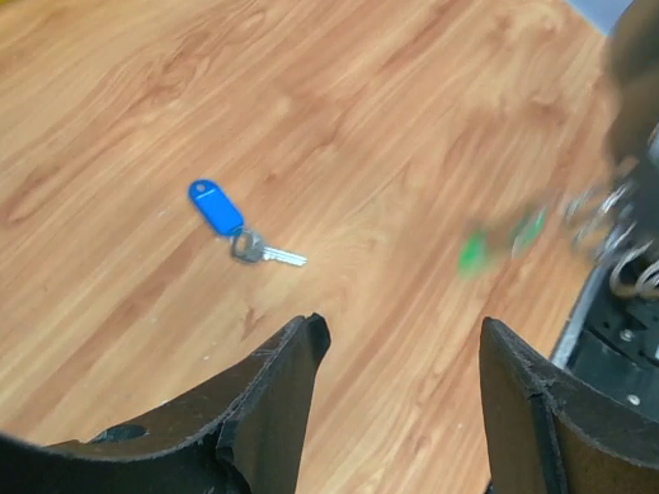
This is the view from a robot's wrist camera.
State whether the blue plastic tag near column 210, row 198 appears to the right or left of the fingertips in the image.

Left.

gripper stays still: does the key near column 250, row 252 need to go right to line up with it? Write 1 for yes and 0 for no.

1

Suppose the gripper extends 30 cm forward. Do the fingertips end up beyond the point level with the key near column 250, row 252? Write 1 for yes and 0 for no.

1

